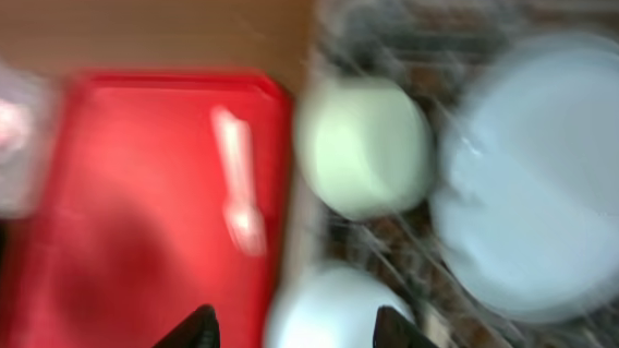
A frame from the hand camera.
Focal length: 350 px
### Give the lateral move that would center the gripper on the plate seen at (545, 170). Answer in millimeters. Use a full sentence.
The side-to-side move that centers the gripper on the plate seen at (545, 170) is 174 mm to the right.

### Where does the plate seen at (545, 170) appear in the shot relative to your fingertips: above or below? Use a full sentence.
In the shot, the plate seen at (545, 170) is above the fingertips.

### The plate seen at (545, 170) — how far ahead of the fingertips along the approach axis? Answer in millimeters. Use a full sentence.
Only counting the approach direction, the plate seen at (545, 170) is forward of the fingertip plane by 160 mm.

